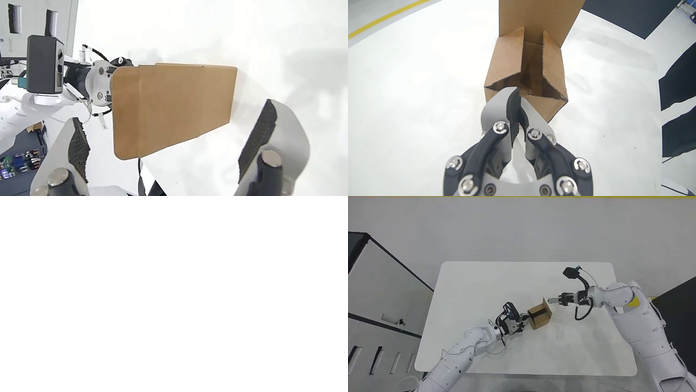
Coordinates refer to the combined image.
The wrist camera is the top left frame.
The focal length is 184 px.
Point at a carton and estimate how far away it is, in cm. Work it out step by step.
Pixel: (173, 107)
Edge pixels: (172, 64), (177, 144)
Apparent span = sqrt((177 - 172)**2 + (144 - 64)**2) = 80 px
True span ~ 8.1 cm
Distance from the camera = focal length * true span / apparent span = 184 * 8.1 / 80 = 18.6 cm
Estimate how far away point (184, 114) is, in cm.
19.1
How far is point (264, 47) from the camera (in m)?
0.219
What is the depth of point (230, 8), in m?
0.244
